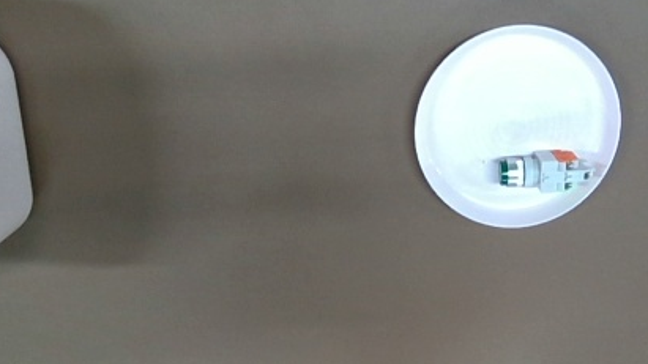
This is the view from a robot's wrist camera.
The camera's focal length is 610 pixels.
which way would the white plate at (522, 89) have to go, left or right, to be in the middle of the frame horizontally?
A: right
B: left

B

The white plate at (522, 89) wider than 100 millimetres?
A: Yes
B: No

A

